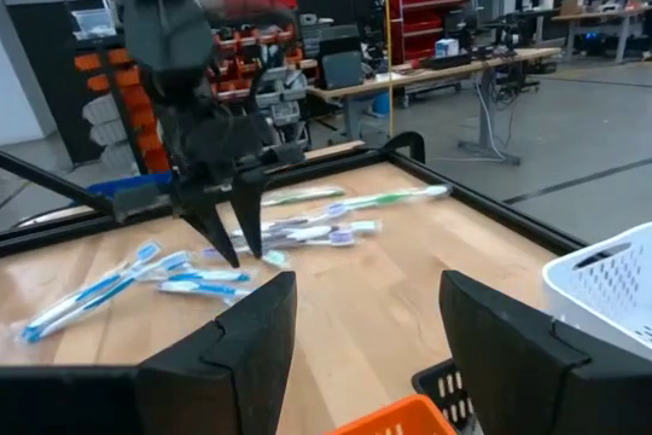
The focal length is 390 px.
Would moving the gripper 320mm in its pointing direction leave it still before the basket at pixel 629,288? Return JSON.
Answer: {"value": false}
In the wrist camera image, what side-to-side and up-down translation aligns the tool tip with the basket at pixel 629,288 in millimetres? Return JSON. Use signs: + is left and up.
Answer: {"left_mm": -237, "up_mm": -109}
